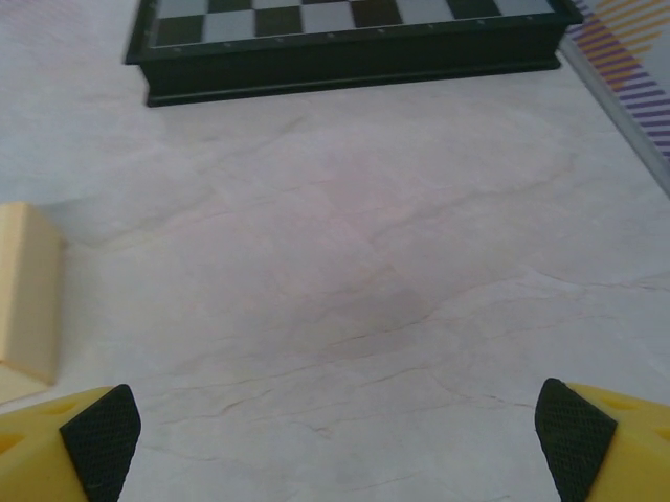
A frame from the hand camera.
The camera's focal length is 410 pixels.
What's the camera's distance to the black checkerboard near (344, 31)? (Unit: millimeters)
321mm.
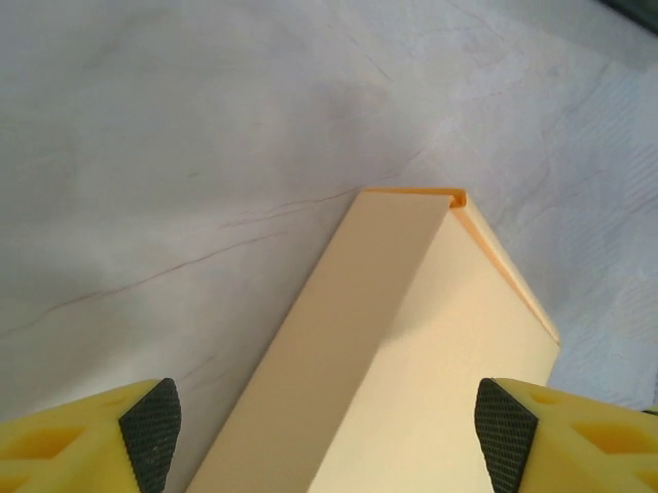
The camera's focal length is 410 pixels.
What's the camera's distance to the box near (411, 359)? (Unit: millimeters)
110mm.
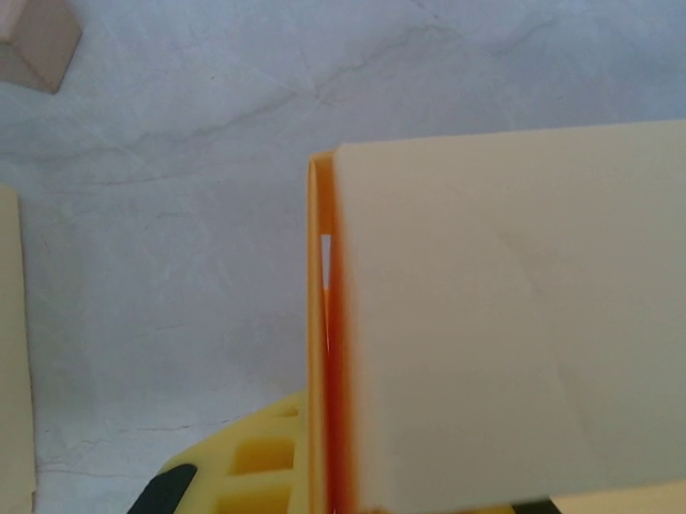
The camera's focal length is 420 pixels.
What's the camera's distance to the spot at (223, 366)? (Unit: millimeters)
149mm.
